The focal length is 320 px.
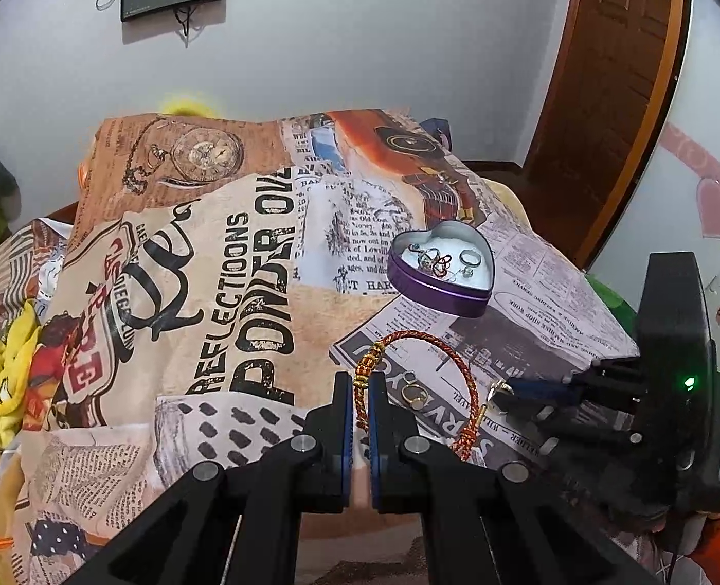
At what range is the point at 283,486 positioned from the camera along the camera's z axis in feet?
0.201

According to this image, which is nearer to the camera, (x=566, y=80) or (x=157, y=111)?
(x=157, y=111)

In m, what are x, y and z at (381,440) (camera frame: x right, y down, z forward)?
(0.006, 0.042, 0.083)

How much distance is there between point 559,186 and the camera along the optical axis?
5.453ft

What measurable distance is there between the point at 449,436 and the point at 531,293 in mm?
182

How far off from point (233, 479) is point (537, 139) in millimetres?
2310

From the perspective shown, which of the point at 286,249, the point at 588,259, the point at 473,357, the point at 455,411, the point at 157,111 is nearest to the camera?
the point at 455,411

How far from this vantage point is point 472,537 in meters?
0.046

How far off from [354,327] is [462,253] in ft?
0.420

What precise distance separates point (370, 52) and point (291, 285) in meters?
1.364

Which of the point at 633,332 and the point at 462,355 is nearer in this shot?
the point at 462,355

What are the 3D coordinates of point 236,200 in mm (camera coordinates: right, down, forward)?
(-129, -97, 305)

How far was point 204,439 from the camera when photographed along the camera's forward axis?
131 mm

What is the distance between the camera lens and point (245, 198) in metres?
0.307

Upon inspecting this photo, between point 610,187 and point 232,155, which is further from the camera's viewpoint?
point 610,187

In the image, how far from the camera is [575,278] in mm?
323

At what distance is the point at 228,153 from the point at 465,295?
1.445 feet

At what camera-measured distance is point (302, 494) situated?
0.212 feet

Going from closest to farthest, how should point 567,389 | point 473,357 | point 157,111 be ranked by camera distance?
1. point 567,389
2. point 473,357
3. point 157,111

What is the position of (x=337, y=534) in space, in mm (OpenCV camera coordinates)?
(-11, 108, 111)

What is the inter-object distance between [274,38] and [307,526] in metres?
1.407

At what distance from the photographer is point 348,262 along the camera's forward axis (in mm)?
293

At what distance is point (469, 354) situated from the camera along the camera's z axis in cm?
23.4
